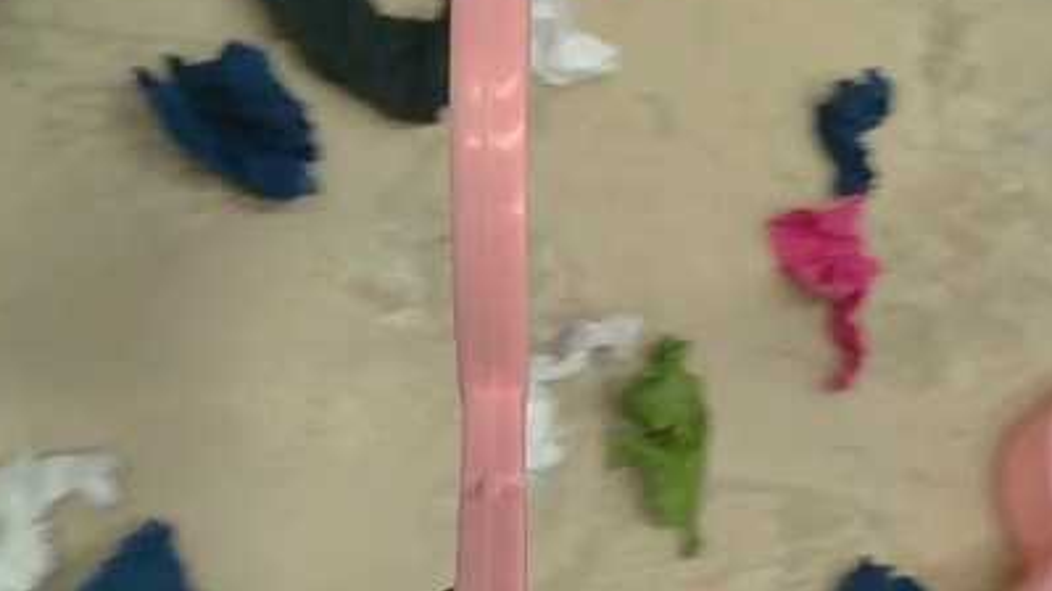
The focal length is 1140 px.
> Does the blue scrap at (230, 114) measure under 7 centimetres across?
A) Yes B) No
A) Yes
> With the gripper camera fixed, should the blue scrap be shifted right or left to centre it horizontally?
A) left B) right
B) right
